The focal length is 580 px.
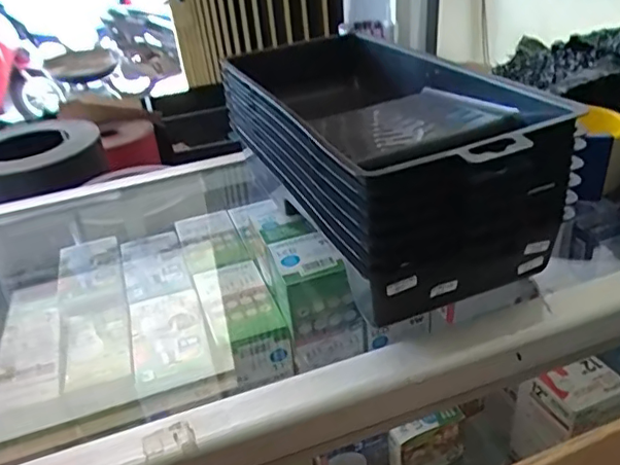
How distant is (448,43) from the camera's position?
173.1 cm

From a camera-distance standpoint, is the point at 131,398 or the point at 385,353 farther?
the point at 131,398

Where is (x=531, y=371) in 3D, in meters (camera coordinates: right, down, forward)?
(0.147, 0.092, 0.382)

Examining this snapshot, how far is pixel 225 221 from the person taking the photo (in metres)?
0.679

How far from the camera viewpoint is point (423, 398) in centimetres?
35.6

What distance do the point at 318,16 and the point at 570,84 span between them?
196.1 centimetres

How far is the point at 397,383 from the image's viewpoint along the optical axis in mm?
344

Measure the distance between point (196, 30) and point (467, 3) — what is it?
3.087 ft

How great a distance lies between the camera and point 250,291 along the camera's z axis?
547mm

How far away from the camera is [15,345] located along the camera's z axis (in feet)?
1.663

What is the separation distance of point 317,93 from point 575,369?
377mm

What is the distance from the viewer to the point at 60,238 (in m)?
0.656

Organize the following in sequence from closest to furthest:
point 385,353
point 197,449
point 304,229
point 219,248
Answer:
point 197,449 < point 385,353 < point 304,229 < point 219,248

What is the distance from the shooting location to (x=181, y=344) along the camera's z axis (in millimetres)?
491

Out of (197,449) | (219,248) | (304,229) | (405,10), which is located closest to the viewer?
(197,449)

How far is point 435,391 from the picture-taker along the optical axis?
357mm

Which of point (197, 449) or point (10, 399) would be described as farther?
point (10, 399)

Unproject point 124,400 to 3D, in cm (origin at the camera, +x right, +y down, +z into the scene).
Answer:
(-15.4, 13.9, 47.8)

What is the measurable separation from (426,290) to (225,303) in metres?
0.232

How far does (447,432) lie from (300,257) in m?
0.188

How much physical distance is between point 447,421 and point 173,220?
0.398 m

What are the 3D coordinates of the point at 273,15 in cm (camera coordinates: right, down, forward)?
(-14.4, -85.2, 227.3)
